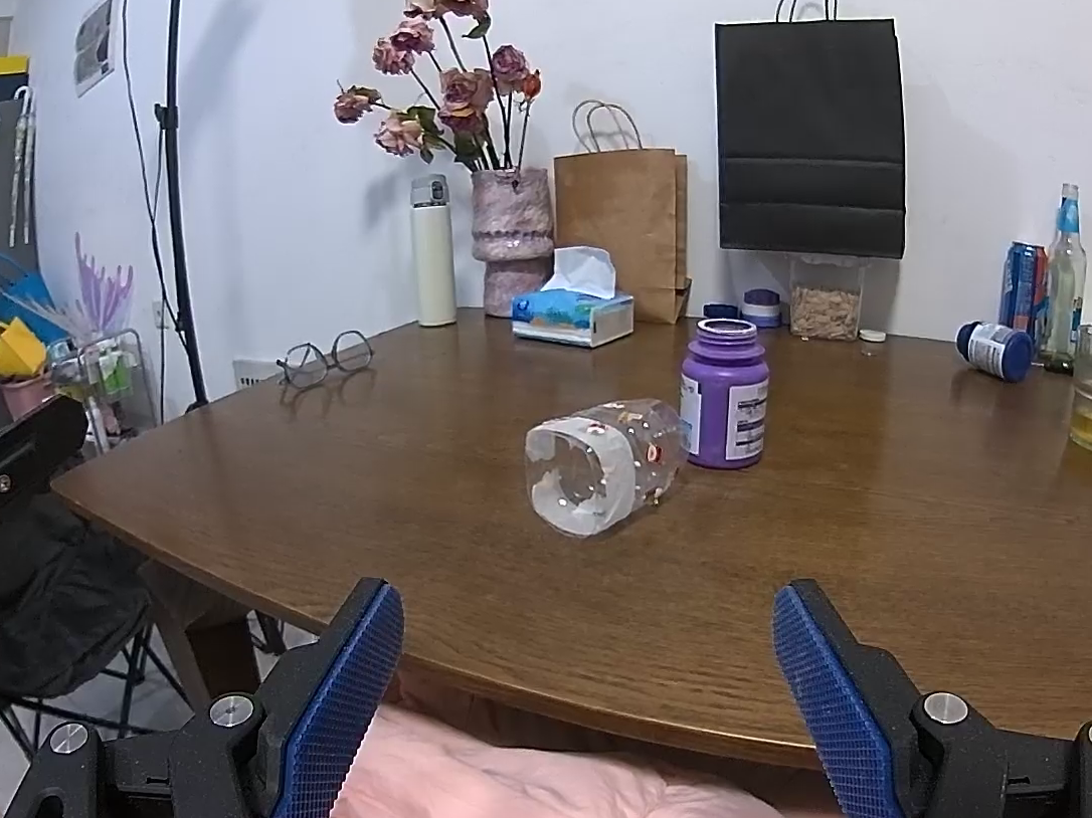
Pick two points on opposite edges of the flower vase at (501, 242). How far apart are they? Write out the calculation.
Real size ≈ 12.8 cm
Endpoints: (473, 243), (552, 241)
Size in the image = √((552 - 473)² + (243 - 241)²) = 79 px
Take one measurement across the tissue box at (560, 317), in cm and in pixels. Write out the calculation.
Real size ≈ 16.7 cm
Endpoints: (511, 314), (633, 322)
Size in the image = √((633 - 511)² + (322 - 314)²) = 122 px
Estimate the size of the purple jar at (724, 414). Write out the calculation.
Real size ≈ 10.7 cm
Endpoints: (724, 319), (724, 467)
Size in the image = 467 - 319 = 148 px
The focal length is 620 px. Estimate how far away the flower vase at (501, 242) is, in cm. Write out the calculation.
Depth = focal length · real size / size in the image = 620 · 12.8 / 79 = 100.5 cm
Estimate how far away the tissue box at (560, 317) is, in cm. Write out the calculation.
Depth = focal length · real size / size in the image = 620 · 16.7 / 122 = 84.9 cm
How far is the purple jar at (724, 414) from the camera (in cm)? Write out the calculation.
Depth = focal length · real size / size in the image = 620 · 10.7 / 148 = 44.8 cm
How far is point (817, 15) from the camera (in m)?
0.746
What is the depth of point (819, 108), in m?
0.696
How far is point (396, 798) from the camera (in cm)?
22.6
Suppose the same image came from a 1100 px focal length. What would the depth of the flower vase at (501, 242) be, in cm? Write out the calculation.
Depth = focal length · real size / size in the image = 1100 · 12.8 / 79 = 178.2 cm
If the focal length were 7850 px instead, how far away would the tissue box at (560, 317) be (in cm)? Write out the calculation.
Depth = focal length · real size / size in the image = 7850 · 16.7 / 122 = 1074.5 cm
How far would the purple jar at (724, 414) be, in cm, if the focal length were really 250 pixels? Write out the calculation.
Depth = focal length · real size / size in the image = 250 · 10.7 / 148 = 18.1 cm
